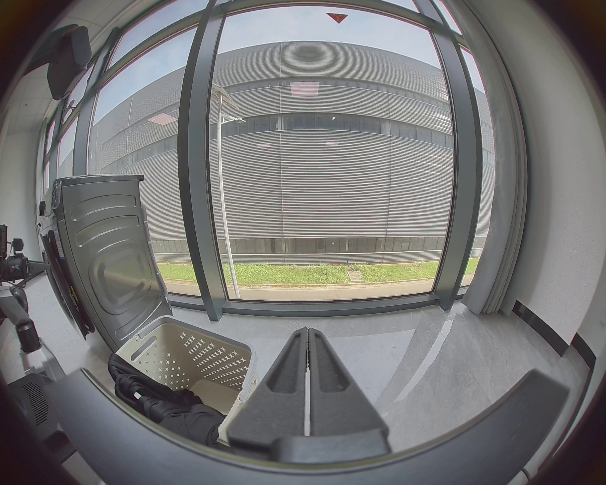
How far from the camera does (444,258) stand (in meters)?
0.871

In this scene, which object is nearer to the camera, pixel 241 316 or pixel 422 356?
pixel 422 356

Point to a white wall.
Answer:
(556, 207)

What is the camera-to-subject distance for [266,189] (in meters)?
0.784

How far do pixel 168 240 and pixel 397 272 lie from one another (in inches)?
57.65

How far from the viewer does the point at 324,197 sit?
79.5 cm

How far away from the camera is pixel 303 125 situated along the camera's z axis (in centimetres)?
68.1

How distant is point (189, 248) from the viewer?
0.700 meters

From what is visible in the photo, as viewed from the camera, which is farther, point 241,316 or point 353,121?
point 241,316

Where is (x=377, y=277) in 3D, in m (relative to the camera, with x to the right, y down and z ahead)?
(0.448, 0.215, 0.939)

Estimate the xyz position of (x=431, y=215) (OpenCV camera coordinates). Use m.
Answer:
(0.766, -0.163, 0.819)

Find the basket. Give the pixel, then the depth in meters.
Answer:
(189, 358), 0.444 meters

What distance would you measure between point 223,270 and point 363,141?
3.434 ft

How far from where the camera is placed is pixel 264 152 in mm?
724

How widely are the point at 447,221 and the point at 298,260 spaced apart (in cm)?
96.4

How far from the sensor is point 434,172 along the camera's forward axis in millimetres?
741

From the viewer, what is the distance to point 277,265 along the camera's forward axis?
91.2 cm

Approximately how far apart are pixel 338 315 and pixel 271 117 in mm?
1124
